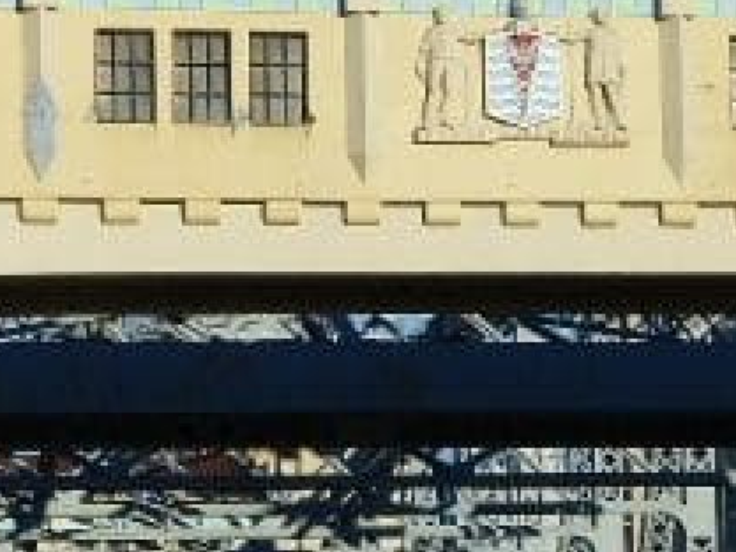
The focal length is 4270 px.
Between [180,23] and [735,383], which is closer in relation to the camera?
[180,23]

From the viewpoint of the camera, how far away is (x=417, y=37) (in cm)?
4670

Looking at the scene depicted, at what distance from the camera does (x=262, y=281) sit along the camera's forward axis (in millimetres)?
46894

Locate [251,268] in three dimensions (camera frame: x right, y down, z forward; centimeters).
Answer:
(-126, -8, 4630)

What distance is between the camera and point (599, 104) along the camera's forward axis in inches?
1844

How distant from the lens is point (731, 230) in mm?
46988

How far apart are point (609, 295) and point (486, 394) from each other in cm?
1168

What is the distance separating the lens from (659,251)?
4685cm

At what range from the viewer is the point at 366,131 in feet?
152

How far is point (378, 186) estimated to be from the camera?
46.5 metres

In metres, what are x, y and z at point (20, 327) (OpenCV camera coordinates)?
(-6.40, 0.94, 78.89)

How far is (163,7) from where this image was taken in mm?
46410

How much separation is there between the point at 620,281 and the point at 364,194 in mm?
3167

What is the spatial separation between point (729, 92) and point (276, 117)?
16.6 ft

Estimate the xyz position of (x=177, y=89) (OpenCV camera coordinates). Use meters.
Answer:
(-2.07, -2.03, 46.43)

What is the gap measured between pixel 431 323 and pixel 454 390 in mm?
14856

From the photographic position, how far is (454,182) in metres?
46.6

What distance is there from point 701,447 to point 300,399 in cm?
867

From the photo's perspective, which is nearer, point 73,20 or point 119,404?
point 73,20

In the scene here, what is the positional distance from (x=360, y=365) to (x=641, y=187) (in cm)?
1361
